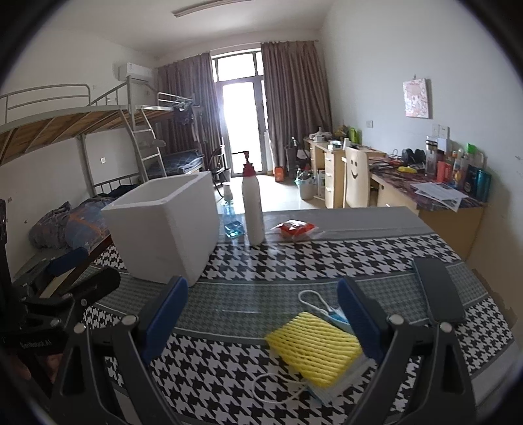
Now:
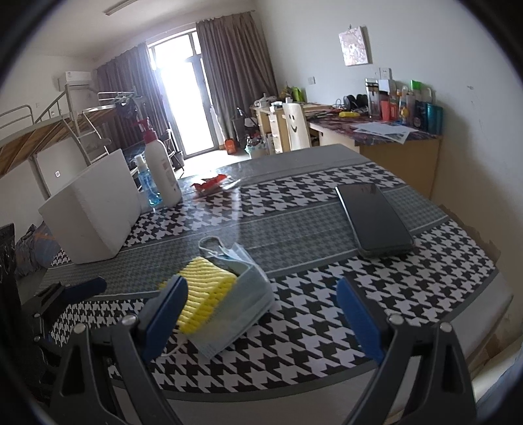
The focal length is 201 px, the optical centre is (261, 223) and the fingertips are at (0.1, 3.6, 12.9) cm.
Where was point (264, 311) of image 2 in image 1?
[367, 366]
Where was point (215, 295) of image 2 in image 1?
[353, 358]
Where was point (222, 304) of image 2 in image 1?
[352, 363]
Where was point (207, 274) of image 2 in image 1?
[333, 337]
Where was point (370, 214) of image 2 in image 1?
[440, 290]
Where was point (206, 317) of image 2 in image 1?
[341, 375]
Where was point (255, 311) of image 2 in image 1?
[364, 367]
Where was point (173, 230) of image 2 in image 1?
[264, 274]
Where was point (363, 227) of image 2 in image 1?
[435, 301]
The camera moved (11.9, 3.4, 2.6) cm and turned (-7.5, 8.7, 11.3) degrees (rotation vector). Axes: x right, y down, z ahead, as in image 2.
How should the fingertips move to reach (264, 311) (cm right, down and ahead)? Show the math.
Match in image 1: (367, 366)
Lens distortion: too large to triangulate
Estimated depth: about 17.1 cm
Right of the camera: about 0.3 cm
Down from the camera: about 8.1 cm
From the fingertips = (right, down, depth) - fingertips = (0.3, 8.1, 17.1) - (0.1, 3.6, 12.9) = (0.2, 4.5, 4.2) cm
Between the fingers? no
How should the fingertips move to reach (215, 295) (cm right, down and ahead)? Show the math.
Match in image 1: (353, 358)
Lens distortion: too large to triangulate
Estimated depth: about 14.5 cm
Right of the camera: about -3.6 cm
Down from the camera: about 5.6 cm
From the fingertips = (right, down, depth) - fingertips = (-3.6, 5.6, 14.5) - (0.1, 3.6, 12.9) = (-3.7, 2.0, 1.6) cm
Between the fingers? no
